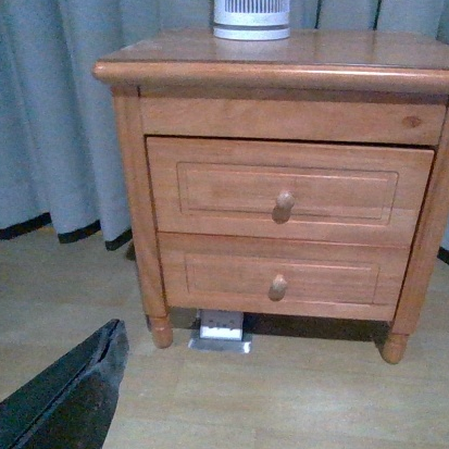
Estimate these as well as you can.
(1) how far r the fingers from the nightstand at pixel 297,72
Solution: I estimate 41.8 centimetres.
